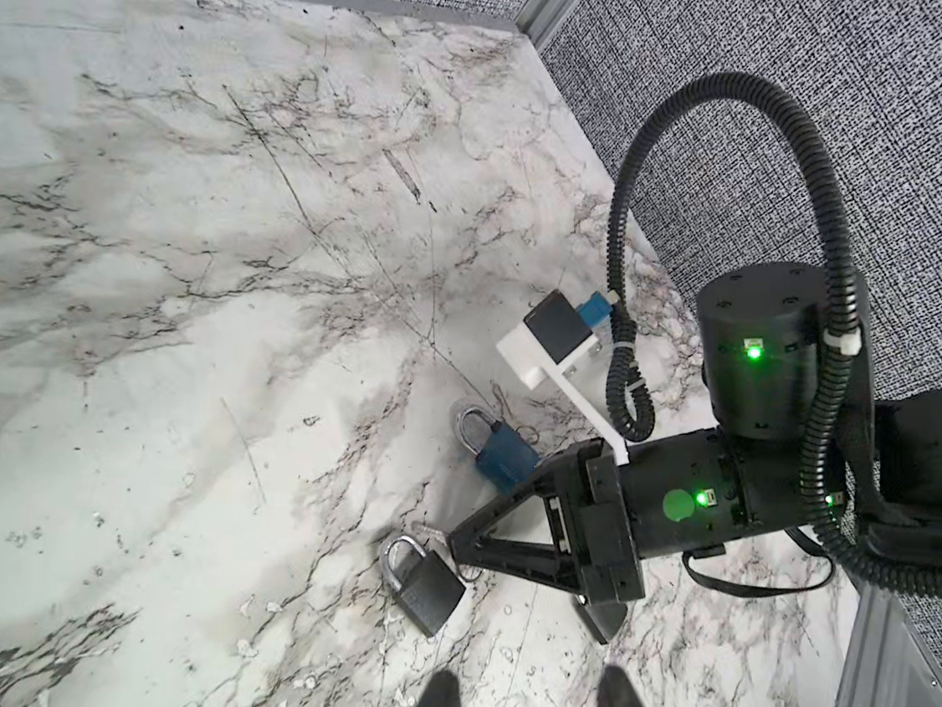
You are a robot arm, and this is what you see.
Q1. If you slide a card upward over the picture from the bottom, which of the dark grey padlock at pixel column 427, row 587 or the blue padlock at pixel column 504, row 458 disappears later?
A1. the blue padlock

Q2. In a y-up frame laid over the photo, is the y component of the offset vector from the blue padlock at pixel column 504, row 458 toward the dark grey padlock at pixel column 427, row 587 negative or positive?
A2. negative

